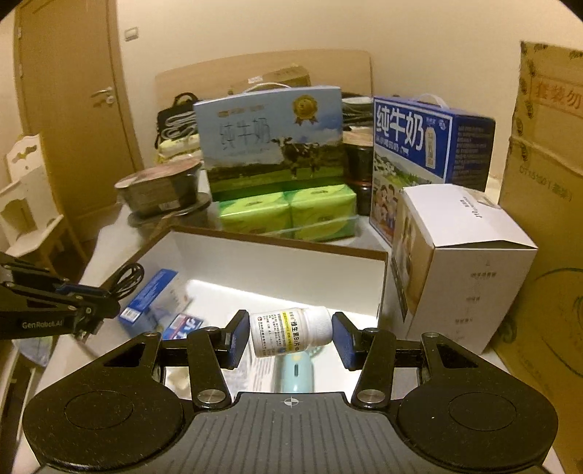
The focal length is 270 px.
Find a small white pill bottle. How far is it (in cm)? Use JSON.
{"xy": [294, 330], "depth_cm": 12.4}
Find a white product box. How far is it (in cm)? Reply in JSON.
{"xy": [462, 259], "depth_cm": 21.1}
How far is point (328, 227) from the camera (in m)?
0.528
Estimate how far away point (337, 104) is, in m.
0.451
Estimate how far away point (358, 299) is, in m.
0.367
